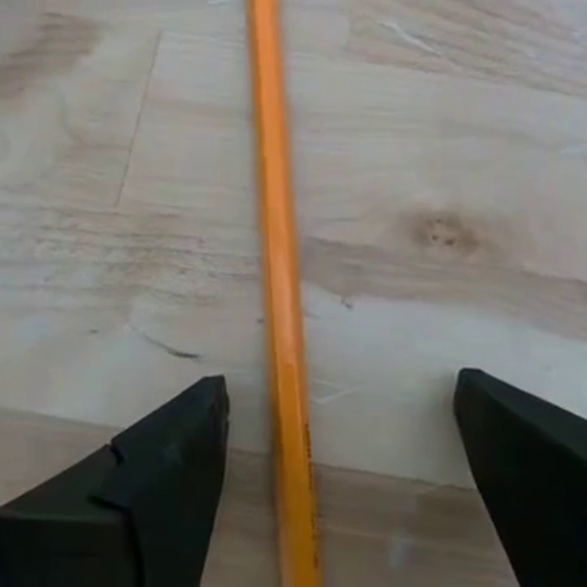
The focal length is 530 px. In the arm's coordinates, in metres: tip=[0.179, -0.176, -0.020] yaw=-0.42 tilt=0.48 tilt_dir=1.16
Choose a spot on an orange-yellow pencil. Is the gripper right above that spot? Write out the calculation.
Orange-yellow pencil: pixel (278, 279)
Spot straight below the gripper: (338, 390)
Gap right in the picture ≈ -0.012 m
Gap up in the picture ≈ 0.022 m
Picture right, in the arm's axes = (cos(yaw), sin(yaw)) = (cos(-0.42), sin(-0.42)) = (0.913, -0.408)
Picture up, in the arm's axes = (-sin(yaw), cos(yaw)) = (0.408, 0.913)
Move = gap right × picture right + gap up × picture up = -0.012 × (0.913, -0.408) + 0.022 × (0.408, 0.913) = (-0.002, 0.025) m
Goal = tip + move = (0.179, -0.176) + (-0.002, 0.025) = (0.177, -0.151) m
Distance to move = √((-0.002)² + 0.025²) = 0.025 m
Lined up (within 0.02 m)? 0.025 ≥ 0.02, so no
